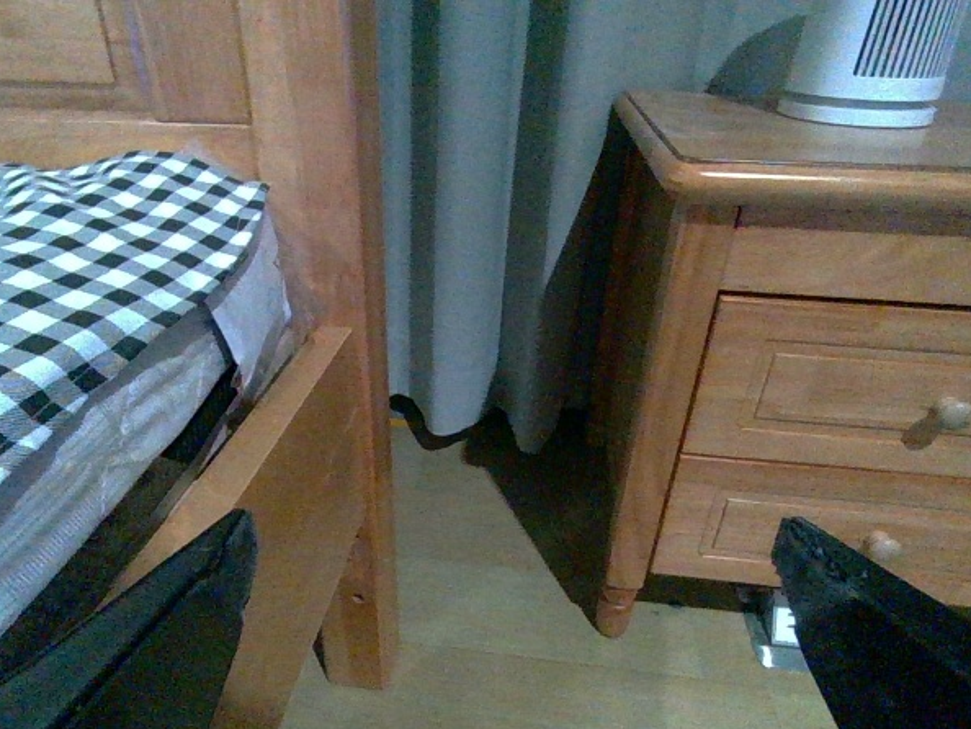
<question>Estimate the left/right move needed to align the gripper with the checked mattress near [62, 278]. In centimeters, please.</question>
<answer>left by 15.9cm</answer>
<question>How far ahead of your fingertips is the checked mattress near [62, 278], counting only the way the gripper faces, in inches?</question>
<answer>approx. 6.4in</answer>
